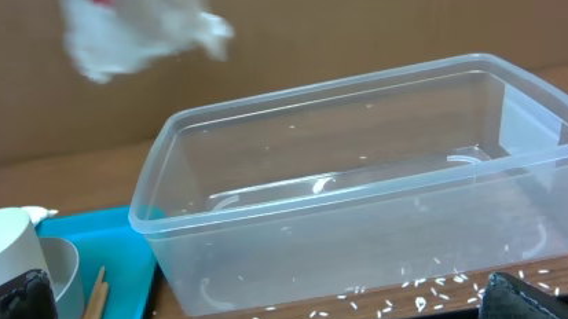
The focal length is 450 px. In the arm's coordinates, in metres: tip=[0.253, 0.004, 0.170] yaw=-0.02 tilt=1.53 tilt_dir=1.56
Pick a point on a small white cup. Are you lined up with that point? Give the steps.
Small white cup: at (2, 238)
Where the gripper would land, going straight down: below the picture
Gap right in the picture: about -0.223 m
Gap up in the picture: about 0.188 m
Picture right, in the arm's axes = (cos(yaw), sin(yaw)) = (cos(-0.02), sin(-0.02)) = (1.000, -0.020)
Picture up, in the arm's axes = (-sin(yaw), cos(yaw)) = (0.020, 1.000)
Move = gap right * picture right + gap up * picture up = -0.223 * (1.000, -0.020) + 0.188 * (0.020, 1.000) = (-0.219, 0.192) m
Goal = tip + move = (0.253, 0.004) + (-0.219, 0.192) = (0.034, 0.196) m
Distance to move = sqrt((-0.219)^2 + 0.192^2) = 0.291 m
Lined up (within 0.02 m)? 0.291 >= 0.02, so no
